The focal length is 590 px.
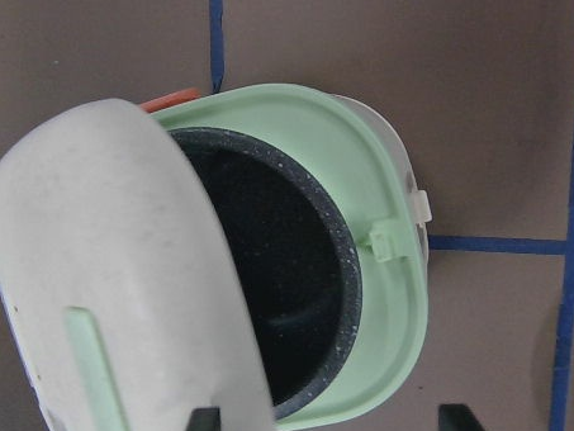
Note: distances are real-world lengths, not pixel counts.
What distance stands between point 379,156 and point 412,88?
0.168 metres

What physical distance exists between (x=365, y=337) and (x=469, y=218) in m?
0.166

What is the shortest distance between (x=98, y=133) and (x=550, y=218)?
0.303m

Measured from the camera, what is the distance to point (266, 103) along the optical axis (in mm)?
239

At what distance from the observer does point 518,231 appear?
1.271ft

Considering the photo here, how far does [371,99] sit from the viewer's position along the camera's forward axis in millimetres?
397

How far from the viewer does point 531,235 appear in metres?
0.386

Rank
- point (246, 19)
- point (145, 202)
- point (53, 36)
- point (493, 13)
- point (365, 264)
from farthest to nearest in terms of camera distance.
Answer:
point (53, 36) > point (246, 19) > point (493, 13) > point (365, 264) > point (145, 202)

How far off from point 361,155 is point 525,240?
202mm

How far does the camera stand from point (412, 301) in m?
0.249

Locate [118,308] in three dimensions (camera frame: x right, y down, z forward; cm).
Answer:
(-5.2, 2.9, 18.2)

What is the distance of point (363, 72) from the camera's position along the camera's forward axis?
15.55 inches

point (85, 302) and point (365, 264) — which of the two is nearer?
point (85, 302)

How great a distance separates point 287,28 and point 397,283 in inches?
8.95

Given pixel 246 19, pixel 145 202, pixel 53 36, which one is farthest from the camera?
pixel 53 36

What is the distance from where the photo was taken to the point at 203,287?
173mm

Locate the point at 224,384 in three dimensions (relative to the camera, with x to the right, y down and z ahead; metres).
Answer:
(-0.019, 0.051, 0.176)

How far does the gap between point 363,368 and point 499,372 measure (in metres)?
0.183

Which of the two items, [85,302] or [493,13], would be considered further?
[493,13]

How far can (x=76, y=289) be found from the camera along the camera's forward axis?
0.196 metres

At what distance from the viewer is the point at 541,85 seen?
36.7 cm

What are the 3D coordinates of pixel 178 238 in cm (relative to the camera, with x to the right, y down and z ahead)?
(-3.3, 0.7, 17.6)

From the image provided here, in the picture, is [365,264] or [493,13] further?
[493,13]
